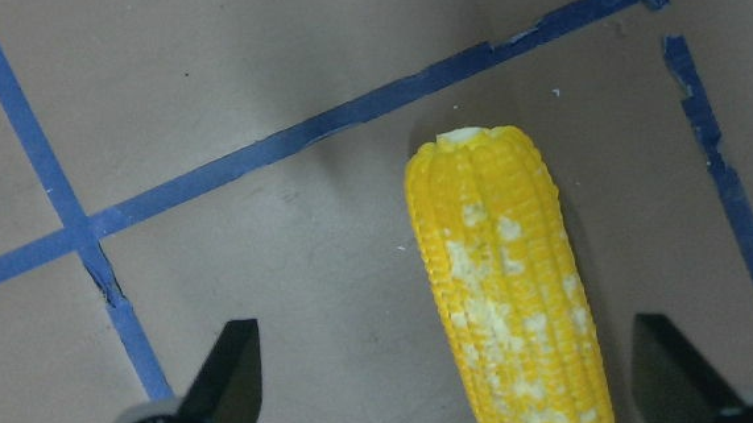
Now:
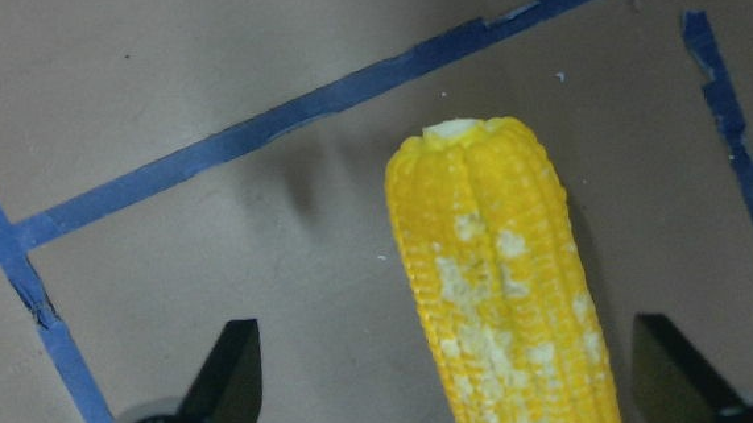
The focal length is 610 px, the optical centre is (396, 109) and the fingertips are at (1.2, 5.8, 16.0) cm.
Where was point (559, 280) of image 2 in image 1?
[551, 261]
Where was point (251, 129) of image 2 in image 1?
[290, 137]
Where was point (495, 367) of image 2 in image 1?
[496, 335]
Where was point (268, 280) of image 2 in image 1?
[303, 266]
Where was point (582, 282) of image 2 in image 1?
[571, 265]
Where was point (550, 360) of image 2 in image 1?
[543, 328]
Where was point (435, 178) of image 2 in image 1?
[446, 175]
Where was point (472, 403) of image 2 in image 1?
[478, 368]
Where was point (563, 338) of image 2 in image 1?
[554, 310]
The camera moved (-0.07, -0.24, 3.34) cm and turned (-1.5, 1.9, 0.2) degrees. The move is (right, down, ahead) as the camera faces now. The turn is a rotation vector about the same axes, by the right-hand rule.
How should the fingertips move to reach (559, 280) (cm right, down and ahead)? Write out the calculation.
Match in image 1: (551, 261)
Lens distortion: small
Without the rotation = (551, 261) rotated by (1.5, -1.9, -0.2) degrees = (529, 243)
Shift in y = 243 - 280 = -37 px
Pixels from centre = 243 - 109 = 134 px
Depth = (focal length · move down - pixels from centre · move ahead) / shift = (610 · (-0.24) - 134 · 3.34) / (-37) = (-146.4 - 447.56) / (-37) = -593.96 / (-37) = 16.1 cm
Right of the camera = (x - centre x) · depth / focal length = (559 - 396) · 16.1 / 610 = 4.3 cm
Down from the camera = (y - centre y) · depth / focal length = (280 - 109) · 16.1 / 610 = 4.5 cm
From the fingertips = (right, down, depth) - fingertips = (4.3, 4.5, 16.1) - (1.2, 5.8, 16.0) = (3.1, -1.3, 0.1) cm
Would the fingertips close on that exact spot? maybe
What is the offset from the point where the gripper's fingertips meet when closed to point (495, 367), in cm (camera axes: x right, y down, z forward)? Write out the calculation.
Match in image 1: (496, 335)
Lens distortion: small
Without the rotation = (496, 335) rotated by (1.5, -1.9, -0.2) degrees = (475, 316)
Shift in y = 316 - 367 = -51 px
Pixels from centre = 316 - 109 = 207 px
Depth = (focal length · move down - pixels from centre · move ahead) / shift = (610 · (-0.24) - 207 · 3.34) / (-51) = (-146.4 - 691.38) / (-51) = -837.78 / (-51) = 16.4 cm
Right of the camera = (x - centre x) · depth / focal length = (495 - 396) · 16.4 / 610 = 2.7 cm
Down from the camera = (y - centre y) · depth / focal length = (367 - 109) · 16.4 / 610 = 6.9 cm
From the fingertips = (right, down, depth) - fingertips = (2.7, 6.9, 16.4) - (1.2, 5.8, 16.0) = (1.5, 1.1, 0.4) cm
Would the fingertips close on that exact spot? maybe
